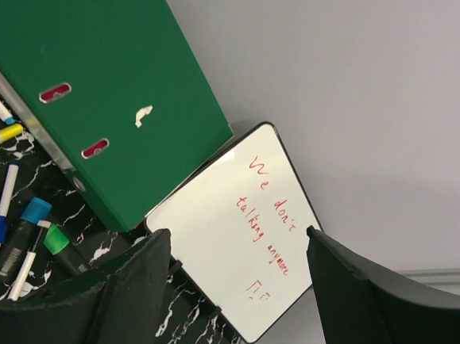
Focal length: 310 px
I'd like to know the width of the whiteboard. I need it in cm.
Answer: The breadth of the whiteboard is about 29.1 cm.
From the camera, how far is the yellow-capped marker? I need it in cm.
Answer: The yellow-capped marker is at a depth of 39.2 cm.
